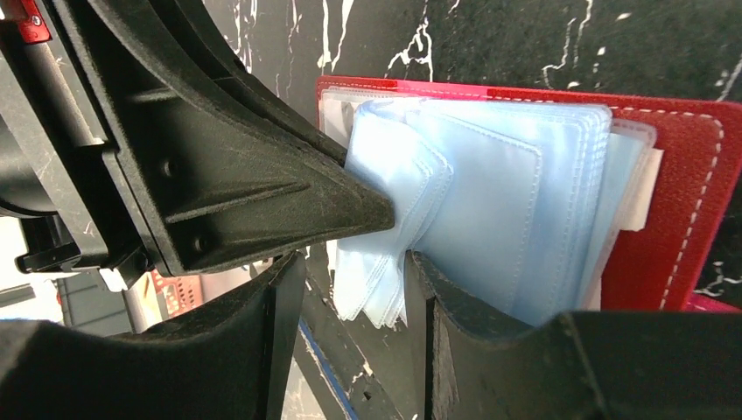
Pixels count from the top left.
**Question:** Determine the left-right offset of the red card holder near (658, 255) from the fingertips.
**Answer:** right: 73 millimetres

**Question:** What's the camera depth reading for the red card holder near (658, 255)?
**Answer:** 86 millimetres

